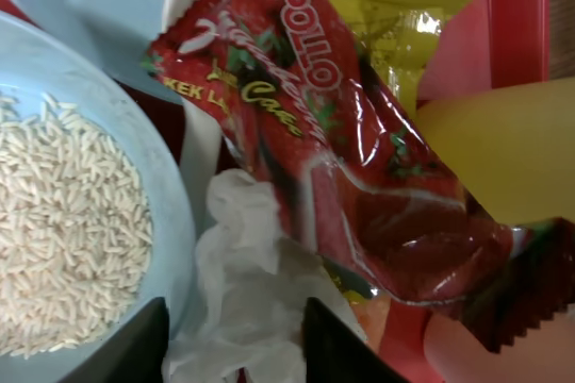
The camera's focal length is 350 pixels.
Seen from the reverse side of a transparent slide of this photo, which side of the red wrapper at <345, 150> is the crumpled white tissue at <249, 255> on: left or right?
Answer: Right
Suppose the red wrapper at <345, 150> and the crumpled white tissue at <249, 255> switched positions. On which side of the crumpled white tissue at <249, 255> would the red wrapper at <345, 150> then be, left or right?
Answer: Left
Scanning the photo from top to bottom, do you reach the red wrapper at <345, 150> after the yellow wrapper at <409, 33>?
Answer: Yes
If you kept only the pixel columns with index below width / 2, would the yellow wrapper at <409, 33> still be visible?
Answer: No
